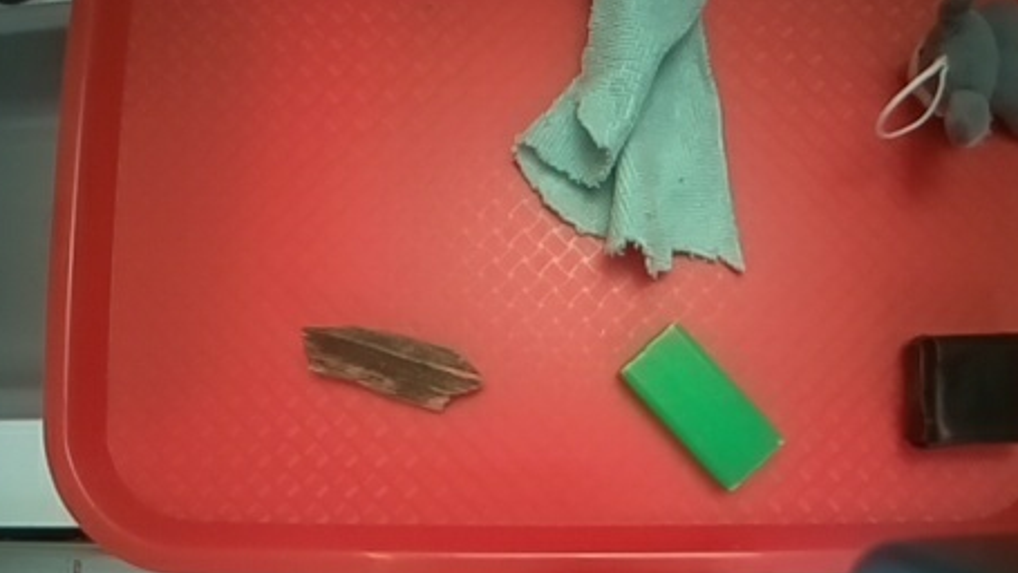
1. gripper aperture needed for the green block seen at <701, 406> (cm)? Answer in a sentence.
The green block seen at <701, 406> measures 3.1cm across.
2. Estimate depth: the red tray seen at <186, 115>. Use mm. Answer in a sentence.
Along the camera's viewing axis, the red tray seen at <186, 115> is 299mm out.
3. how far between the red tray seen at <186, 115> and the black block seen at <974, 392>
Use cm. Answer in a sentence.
Measured in 3D, the distance from the red tray seen at <186, 115> to the black block seen at <974, 392> is 33.5cm.
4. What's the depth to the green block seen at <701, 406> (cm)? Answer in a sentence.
Along the camera's viewing axis, the green block seen at <701, 406> is 28.7cm out.
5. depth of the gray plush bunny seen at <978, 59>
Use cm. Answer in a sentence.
The gray plush bunny seen at <978, 59> appears at a camera distance of 26.3cm.
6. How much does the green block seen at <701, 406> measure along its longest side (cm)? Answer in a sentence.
The longest side of the green block seen at <701, 406> is approximately 6.3cm.
